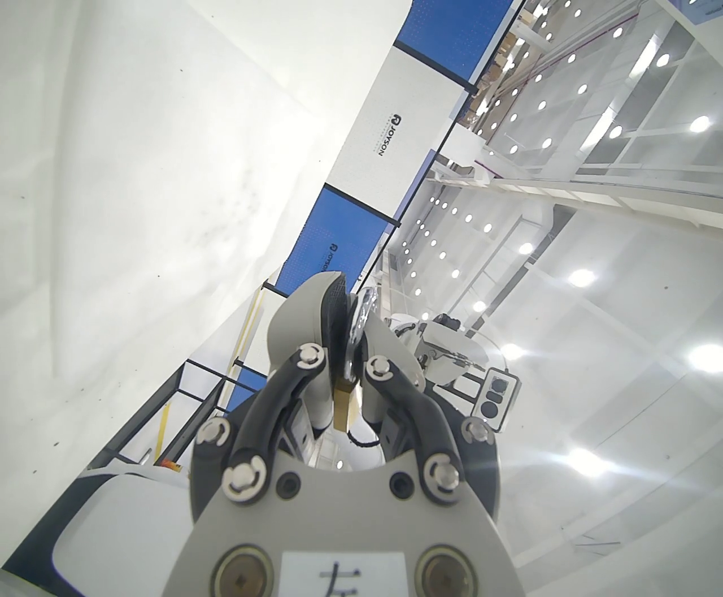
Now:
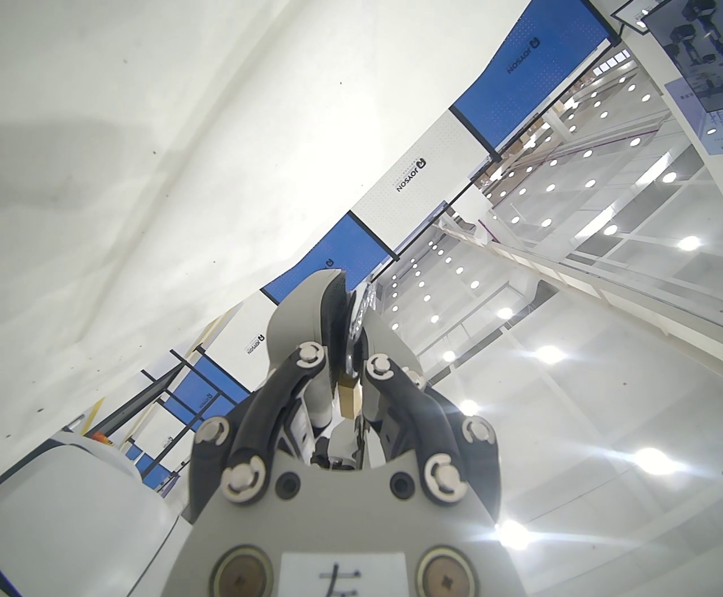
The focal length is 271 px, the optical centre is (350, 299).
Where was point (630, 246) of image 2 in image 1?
[640, 143]
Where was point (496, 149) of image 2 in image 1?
[469, 81]
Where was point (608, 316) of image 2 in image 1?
[633, 222]
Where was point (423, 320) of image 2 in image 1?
[444, 278]
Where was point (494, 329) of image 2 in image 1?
[519, 268]
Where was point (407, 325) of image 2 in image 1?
[430, 287]
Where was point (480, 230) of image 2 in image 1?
[479, 170]
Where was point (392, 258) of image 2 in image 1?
[393, 225]
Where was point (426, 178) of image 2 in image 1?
[406, 134]
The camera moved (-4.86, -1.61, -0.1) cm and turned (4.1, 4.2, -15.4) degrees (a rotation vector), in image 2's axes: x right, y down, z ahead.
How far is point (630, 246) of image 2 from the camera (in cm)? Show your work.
Same point in image 1: (640, 143)
Lens distortion: too large to triangulate
Depth by eye ≈ 725.4 cm
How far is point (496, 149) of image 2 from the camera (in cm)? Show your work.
Same point in image 1: (469, 81)
Lens distortion: too large to triangulate
Depth by eye ≈ 264.8 cm
